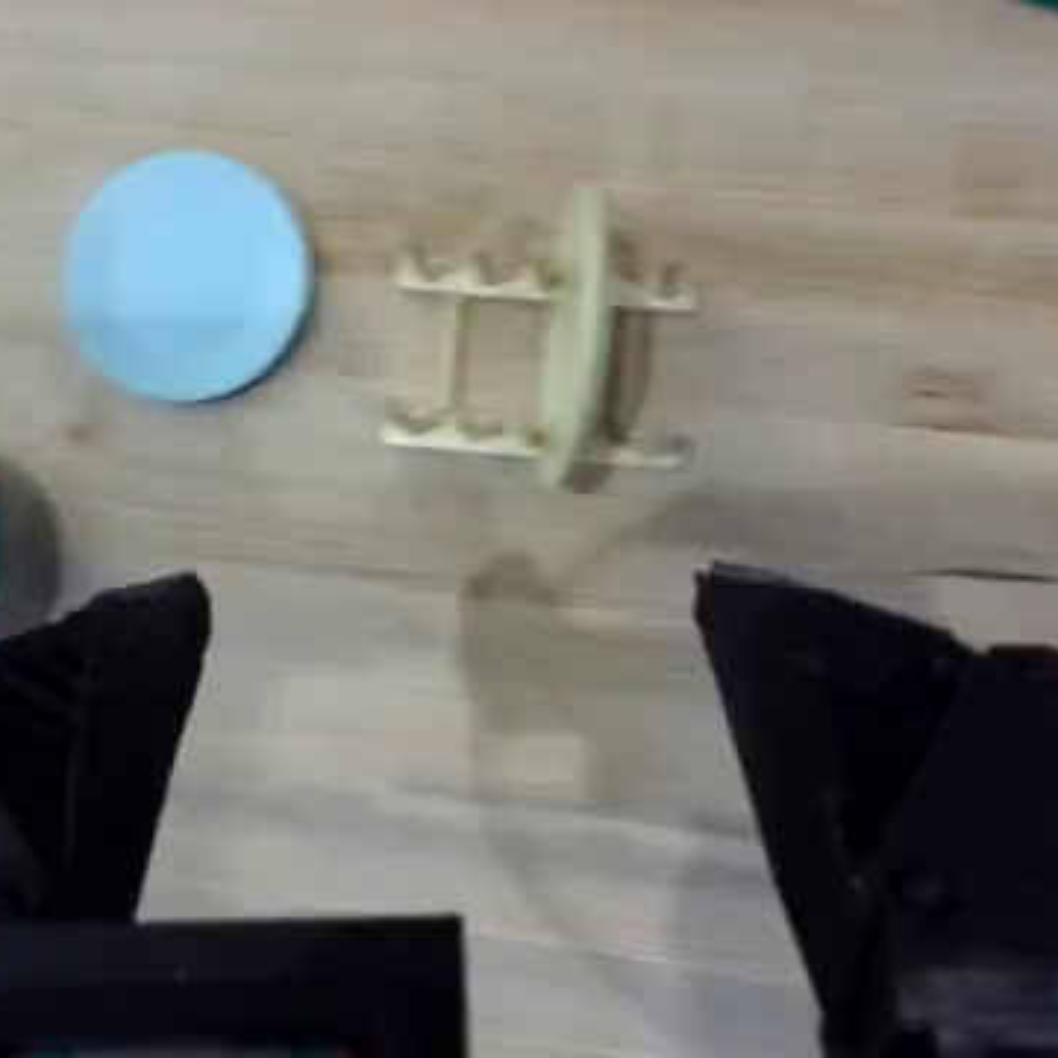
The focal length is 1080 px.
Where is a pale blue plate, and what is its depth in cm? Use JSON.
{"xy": [186, 251], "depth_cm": 48.9}
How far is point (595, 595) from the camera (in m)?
0.47
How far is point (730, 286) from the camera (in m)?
0.47
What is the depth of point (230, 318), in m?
0.48
